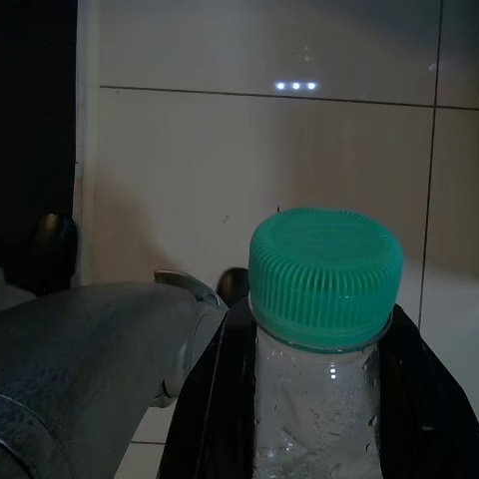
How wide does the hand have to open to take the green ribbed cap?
Around 1.1 in.
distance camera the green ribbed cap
Around 2.6 in.
